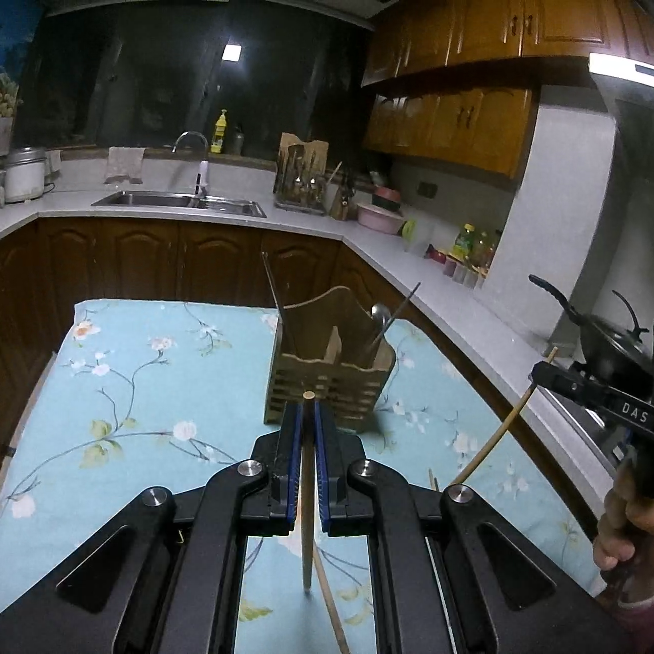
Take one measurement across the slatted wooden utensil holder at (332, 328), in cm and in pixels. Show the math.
Actual span ≈ 15.0 cm
Edge pixels: (273, 350), (393, 366)
Span in pixels = √((393 - 273)² + (366 - 350)²) = 121 px
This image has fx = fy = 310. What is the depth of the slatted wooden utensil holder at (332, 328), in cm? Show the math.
Distance = focal length × actual span / span in pixels = 310 × 15.0 / 121 = 38.4 cm
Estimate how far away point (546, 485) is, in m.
0.37
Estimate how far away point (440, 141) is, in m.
1.07
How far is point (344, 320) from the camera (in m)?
0.41
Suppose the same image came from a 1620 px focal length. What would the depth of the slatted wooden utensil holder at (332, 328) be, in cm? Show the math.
Distance = focal length × actual span / span in pixels = 1620 × 15.0 / 121 = 200.8 cm
